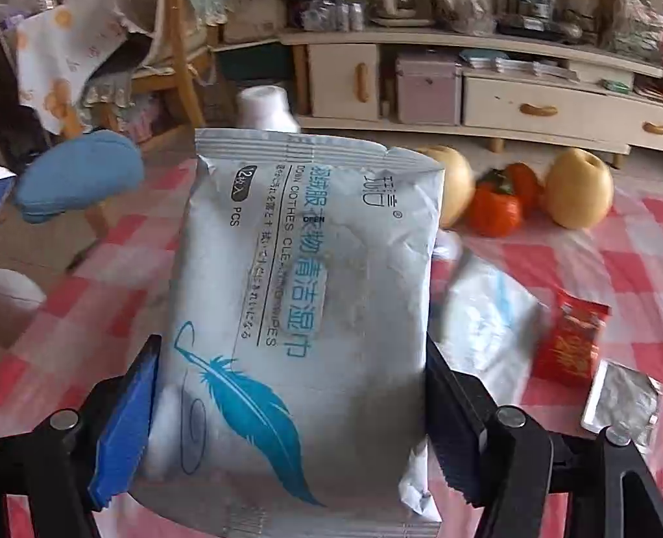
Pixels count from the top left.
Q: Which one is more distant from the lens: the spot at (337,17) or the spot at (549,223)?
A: Between the spot at (337,17) and the spot at (549,223), the one lying at greater depth is the spot at (337,17).
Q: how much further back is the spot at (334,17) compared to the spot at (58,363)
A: Depth-wise, the spot at (334,17) exceeds the spot at (58,363) by 87.0 cm.
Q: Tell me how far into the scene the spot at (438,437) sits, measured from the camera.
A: The camera sees the spot at (438,437) at a depth of 8.9 cm.
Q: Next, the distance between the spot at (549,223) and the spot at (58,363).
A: The distance of the spot at (549,223) from the spot at (58,363) is about 49.5 cm.
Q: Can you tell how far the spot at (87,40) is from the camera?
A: The depth of the spot at (87,40) is 100.8 cm.
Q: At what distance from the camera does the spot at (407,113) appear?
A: The distance from the camera to the spot at (407,113) comes out to 131.3 cm.
